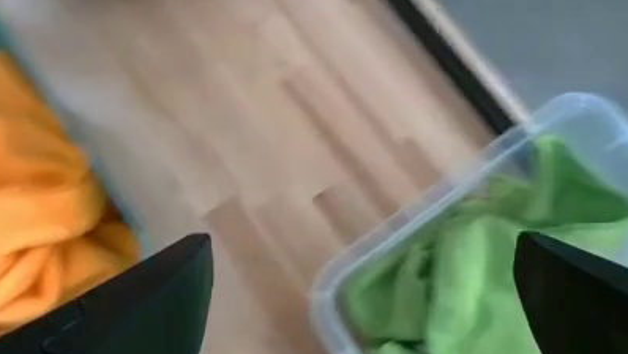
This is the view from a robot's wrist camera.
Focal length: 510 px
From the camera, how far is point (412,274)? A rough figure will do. It's roughly 40 cm from the lens.
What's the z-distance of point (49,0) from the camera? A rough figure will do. Point (49,0) sits about 51 cm away.
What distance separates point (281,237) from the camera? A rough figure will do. Somewhere near 47 cm.
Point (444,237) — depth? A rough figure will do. Maybe 40 cm.
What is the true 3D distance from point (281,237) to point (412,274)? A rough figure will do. About 13 cm, straight-line.
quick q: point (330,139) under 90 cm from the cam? Yes
